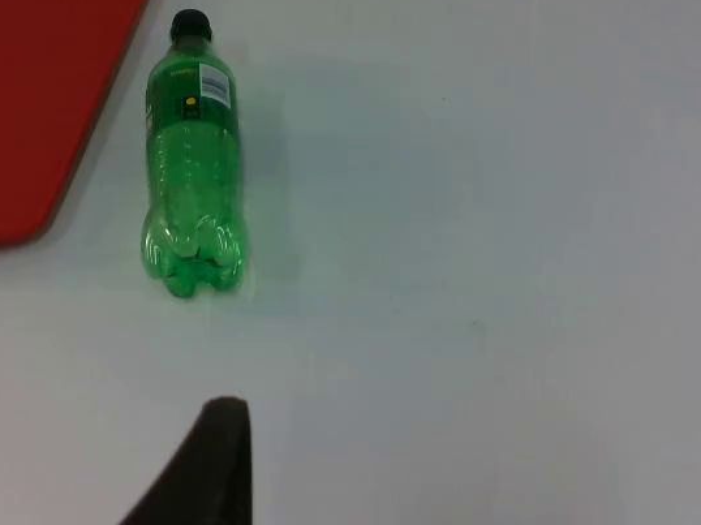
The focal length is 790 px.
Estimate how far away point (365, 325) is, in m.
0.457
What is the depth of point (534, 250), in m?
0.487
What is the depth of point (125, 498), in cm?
39.8
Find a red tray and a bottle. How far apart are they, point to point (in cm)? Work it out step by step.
Red tray: at (3, 13), depth ≈ 67.1 cm
Bottle: at (194, 241), depth ≈ 46.4 cm
Gap across the image ≈ 26.3 cm
Depth gap = 67.1 − 46.4 = 20.7 cm
Total distance = √(gap across the image² + depth gap²) = √(26.3² + 20.7²) = 33.5 cm
